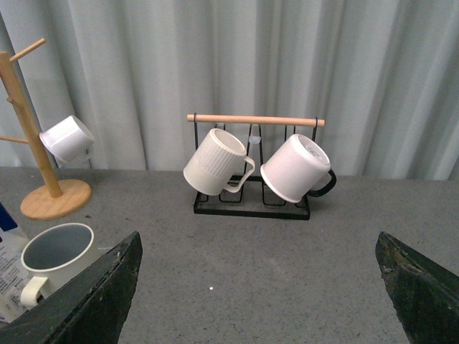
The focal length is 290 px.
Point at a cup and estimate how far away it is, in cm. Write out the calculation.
Position in the image: (220, 154)
Endpoints: (203, 193), (238, 140)
Apparent size = √((238 - 203)² + (193 - 140)²) = 64 px
Actual size ≈ 11.5 cm
Depth = focal length · actual size / apparent size = 290 · 11.5 / 64 = 52.1 cm
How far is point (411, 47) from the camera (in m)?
0.567
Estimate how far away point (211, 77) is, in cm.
60.5
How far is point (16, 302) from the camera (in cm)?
33.5
